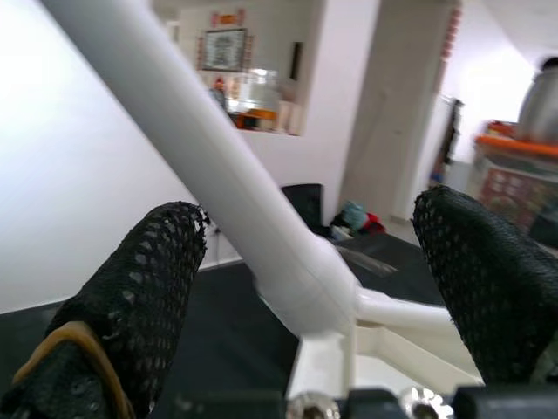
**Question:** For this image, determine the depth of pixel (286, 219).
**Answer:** 18.3 cm

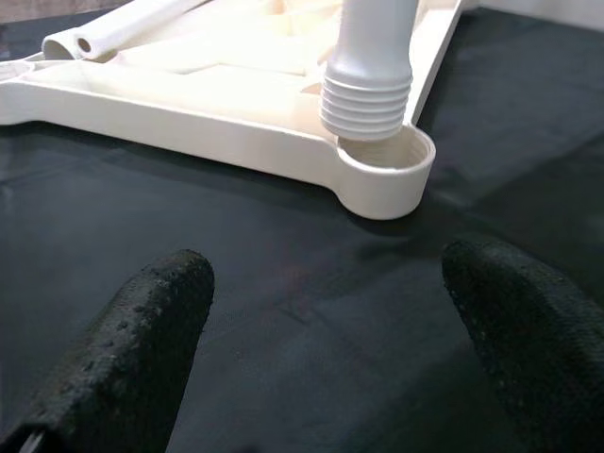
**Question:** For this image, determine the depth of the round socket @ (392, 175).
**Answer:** 21.0 cm

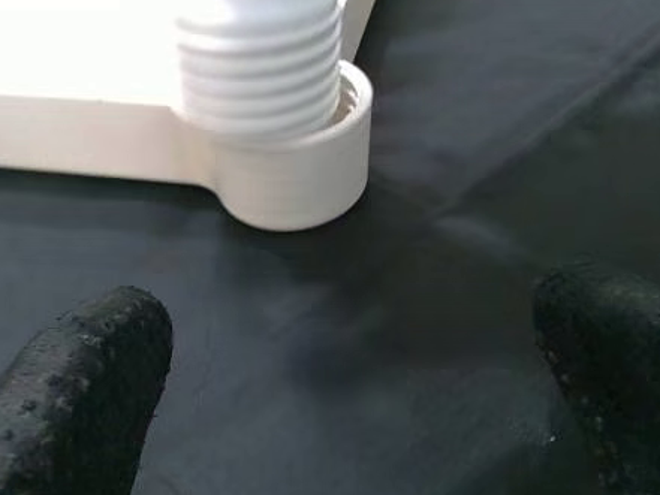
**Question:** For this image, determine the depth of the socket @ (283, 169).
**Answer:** 18.2 cm

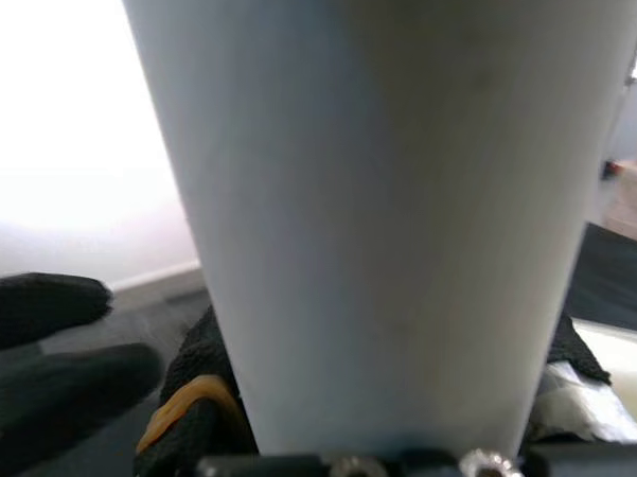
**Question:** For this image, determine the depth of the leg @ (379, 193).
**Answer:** 4.6 cm

